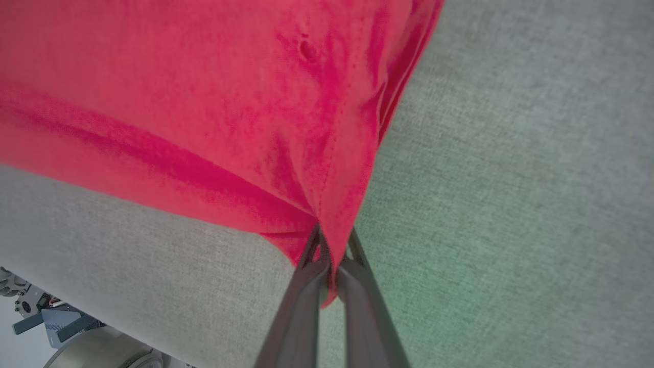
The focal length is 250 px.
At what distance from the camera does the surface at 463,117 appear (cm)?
Approx. 9.3 cm.
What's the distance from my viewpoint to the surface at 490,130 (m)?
Approx. 0.093 m.
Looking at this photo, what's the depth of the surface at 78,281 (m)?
Approx. 0.157 m.
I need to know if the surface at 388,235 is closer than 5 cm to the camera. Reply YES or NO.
NO.
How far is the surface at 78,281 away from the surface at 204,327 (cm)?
Approx. 9.2 cm.
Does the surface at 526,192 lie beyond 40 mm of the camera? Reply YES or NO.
YES.
